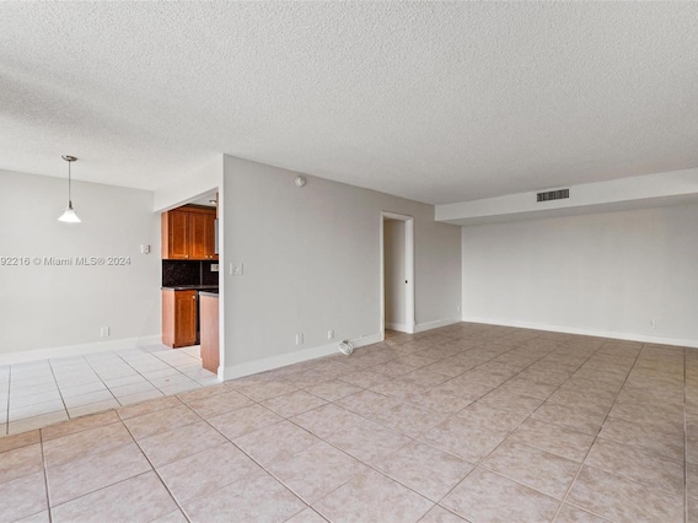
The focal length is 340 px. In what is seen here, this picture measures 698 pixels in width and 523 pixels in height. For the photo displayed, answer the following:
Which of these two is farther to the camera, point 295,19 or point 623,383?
point 623,383

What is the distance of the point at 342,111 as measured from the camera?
8.98 ft

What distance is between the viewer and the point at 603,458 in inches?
83.1

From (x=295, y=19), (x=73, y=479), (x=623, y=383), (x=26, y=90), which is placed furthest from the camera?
(x=623, y=383)

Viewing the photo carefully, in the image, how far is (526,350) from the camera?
15.9 feet

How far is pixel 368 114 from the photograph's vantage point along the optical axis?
2.80 m

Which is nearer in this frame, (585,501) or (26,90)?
(585,501)

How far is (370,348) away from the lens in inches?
202

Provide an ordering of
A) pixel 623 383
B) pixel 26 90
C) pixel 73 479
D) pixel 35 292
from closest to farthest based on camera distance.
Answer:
1. pixel 73 479
2. pixel 26 90
3. pixel 623 383
4. pixel 35 292

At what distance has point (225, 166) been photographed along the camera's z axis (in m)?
3.80

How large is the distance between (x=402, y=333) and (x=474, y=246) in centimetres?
276

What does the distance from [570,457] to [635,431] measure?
2.54 feet

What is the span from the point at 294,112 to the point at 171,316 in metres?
4.14

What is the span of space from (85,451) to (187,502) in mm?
1113

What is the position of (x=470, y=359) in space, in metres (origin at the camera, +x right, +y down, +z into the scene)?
(1.63, 1.31, 4.46)

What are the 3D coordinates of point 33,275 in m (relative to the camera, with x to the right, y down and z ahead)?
(-4.22, 0.19, 4.78)

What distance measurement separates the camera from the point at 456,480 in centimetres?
194

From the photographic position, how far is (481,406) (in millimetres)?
2938

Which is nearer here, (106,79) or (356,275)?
(106,79)

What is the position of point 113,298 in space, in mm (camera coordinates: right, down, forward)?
(-3586, 573, 5388)

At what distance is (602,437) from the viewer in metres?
2.37

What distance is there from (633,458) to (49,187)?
6.98 metres

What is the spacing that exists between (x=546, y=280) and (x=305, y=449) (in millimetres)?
5883
